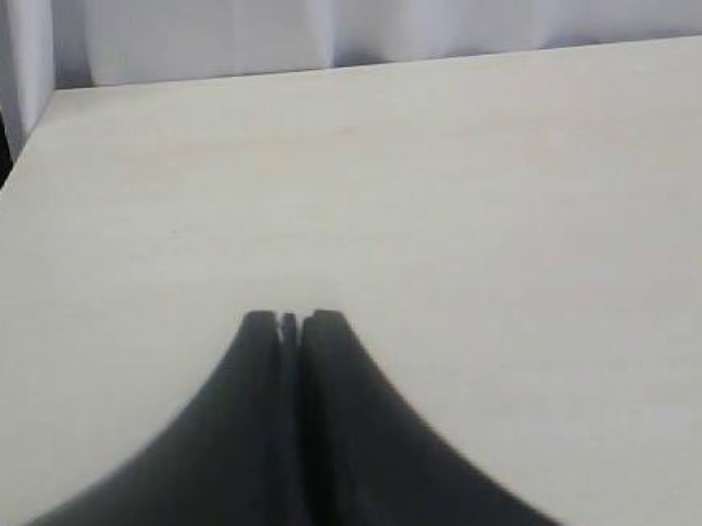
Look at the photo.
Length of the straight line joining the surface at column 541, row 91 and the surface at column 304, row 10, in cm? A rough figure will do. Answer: 20 cm.
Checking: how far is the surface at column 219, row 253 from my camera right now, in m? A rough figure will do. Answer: 0.47 m.
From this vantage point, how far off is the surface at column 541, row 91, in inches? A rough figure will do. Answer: 24 in.
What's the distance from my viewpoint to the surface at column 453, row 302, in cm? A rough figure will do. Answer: 42 cm.
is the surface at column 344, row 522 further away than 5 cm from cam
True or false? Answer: True.
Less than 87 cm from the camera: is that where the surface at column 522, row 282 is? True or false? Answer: True.
